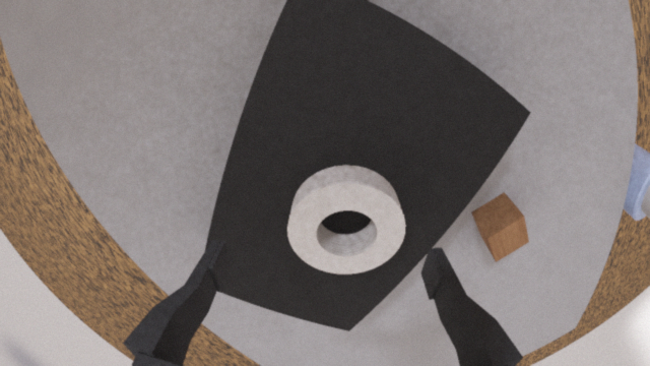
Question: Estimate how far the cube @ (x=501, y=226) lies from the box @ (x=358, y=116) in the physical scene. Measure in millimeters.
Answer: about 148 millimeters

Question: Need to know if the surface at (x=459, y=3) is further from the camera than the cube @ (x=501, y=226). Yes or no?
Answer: no

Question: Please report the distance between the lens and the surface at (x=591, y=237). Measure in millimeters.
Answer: about 231 millimeters

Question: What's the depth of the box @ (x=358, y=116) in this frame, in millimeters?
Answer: about 129 millimeters

